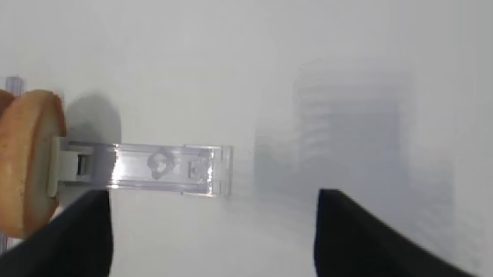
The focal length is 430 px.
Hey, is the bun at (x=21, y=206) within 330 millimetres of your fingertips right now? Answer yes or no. Yes
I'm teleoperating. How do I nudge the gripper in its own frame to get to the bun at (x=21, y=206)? Left 107 millimetres; down 61 millimetres; forward 105 millimetres
